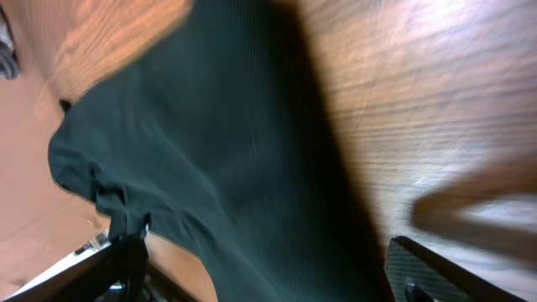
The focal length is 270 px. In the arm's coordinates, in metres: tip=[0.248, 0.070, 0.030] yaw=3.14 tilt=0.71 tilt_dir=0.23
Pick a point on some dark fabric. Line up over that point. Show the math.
Dark fabric: at (190, 146)
Spot straight below the gripper: (302, 213)
Offset right in the picture ≈ -0.067 m
Offset up in the picture ≈ 0.006 m
Picture right, in the arm's axes = (cos(yaw), sin(yaw)) = (cos(3.14), sin(3.14)) = (-1.000, 0.002)
Picture up, in the arm's axes = (-sin(yaw), cos(yaw)) = (-0.002, -1.000)
Move = offset right × picture right + offset up × picture up = -0.067 × (-1.000, 0.002) + 0.006 × (-0.002, -1.000) = (0.067, -0.006) m
New position = tip + move = (0.248, 0.070) + (0.067, -0.006) = (0.315, 0.064) m
Length of the move = √(0.067² + (-0.006)²) = 0.067 m
Lined up already (within 0.02 m)? 0.067 ≥ 0.02, so no
